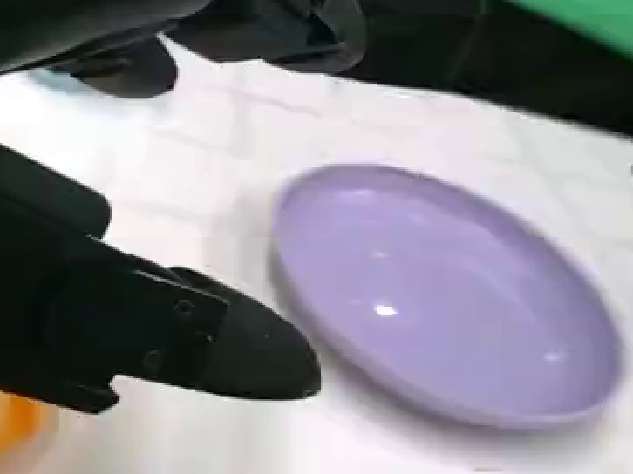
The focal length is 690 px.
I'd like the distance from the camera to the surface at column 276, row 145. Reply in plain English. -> The distance from the camera to the surface at column 276, row 145 is 489 millimetres.
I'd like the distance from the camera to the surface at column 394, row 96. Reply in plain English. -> The distance from the camera to the surface at column 394, row 96 is 639 millimetres.
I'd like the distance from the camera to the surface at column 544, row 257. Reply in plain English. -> The distance from the camera to the surface at column 544, row 257 is 448 millimetres.
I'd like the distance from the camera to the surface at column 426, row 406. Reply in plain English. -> The distance from the camera to the surface at column 426, row 406 is 321 millimetres.
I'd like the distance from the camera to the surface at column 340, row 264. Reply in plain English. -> The distance from the camera to the surface at column 340, row 264 is 396 millimetres.
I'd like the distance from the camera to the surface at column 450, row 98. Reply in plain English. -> The distance from the camera to the surface at column 450, row 98 is 681 millimetres.
